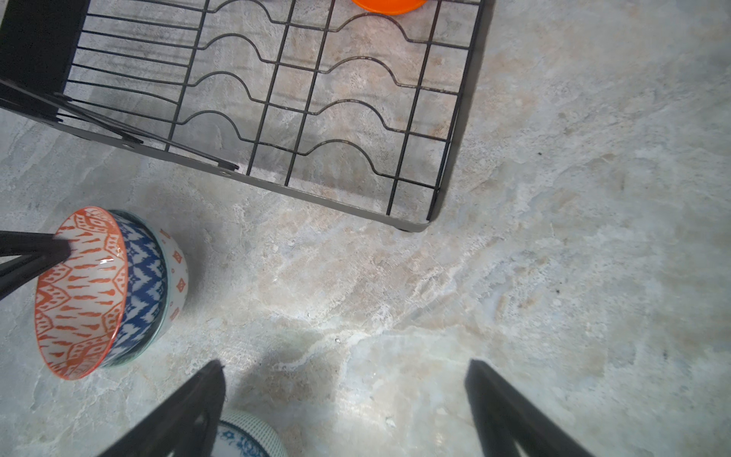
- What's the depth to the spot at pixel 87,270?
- From where the picture was taken, the spot at pixel 87,270 is about 8.9 inches away.
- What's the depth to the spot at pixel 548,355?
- From where the picture was taken, the spot at pixel 548,355 is about 8.0 inches away.
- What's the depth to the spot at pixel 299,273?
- From where the picture was taken, the spot at pixel 299,273 is about 9.6 inches away.
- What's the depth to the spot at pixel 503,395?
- From where the picture was taken, the spot at pixel 503,395 is about 3.1 inches away.
